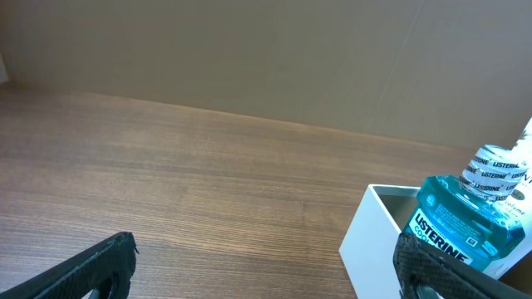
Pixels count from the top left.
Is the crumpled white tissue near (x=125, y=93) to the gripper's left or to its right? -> I don't see any crumpled white tissue in this image.
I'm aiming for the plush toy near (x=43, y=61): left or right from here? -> I'd need a view that shows the plush toy, and this one doesn't.
